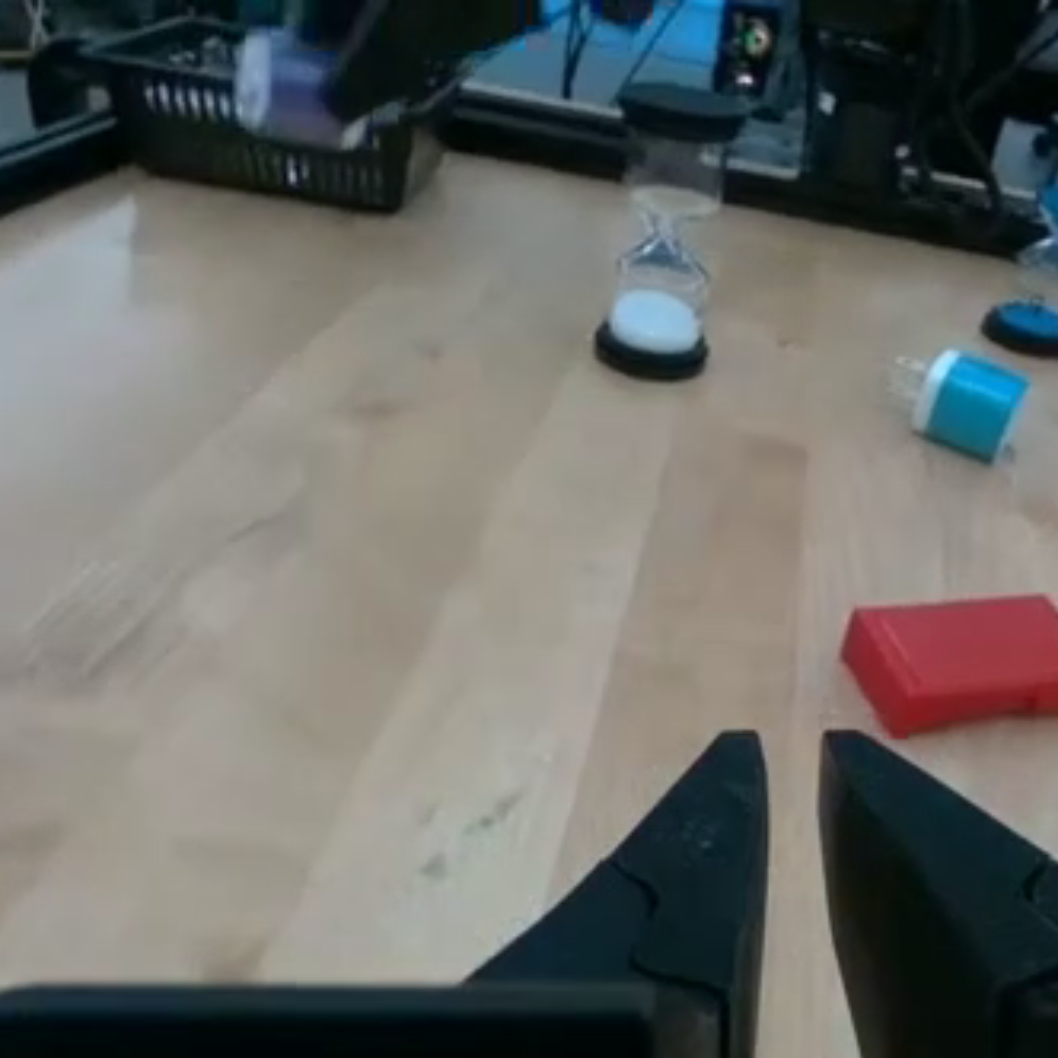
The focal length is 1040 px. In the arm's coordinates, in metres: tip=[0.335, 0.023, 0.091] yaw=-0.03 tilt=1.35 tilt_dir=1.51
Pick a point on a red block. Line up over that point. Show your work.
Red block: pixel (951, 658)
Where the gripper would land: below the image
Gap right in the image ≈ 0.068 m
Gap up in the image ≈ 0.129 m
Image right, in the arm's axes = (cos(yaw), sin(yaw)) = (cos(-0.03), sin(-0.03)) = (1.000, -0.030)
Image up, in the arm's axes = (-sin(yaw), cos(yaw)) = (0.030, 1.000)
Move = gap right × image right + gap up × image up = 0.068 × (1.000, -0.030) + 0.129 × (0.030, 1.000) = (0.072, 0.127) m
New position = tip + move = (0.335, 0.023) + (0.072, 0.127) = (0.407, 0.150) m
Length of the move = √(0.072² + 0.127²) = 0.146 m
Lined up to begin with (within 0.02 m)? 0.146 ≥ 0.02, so no
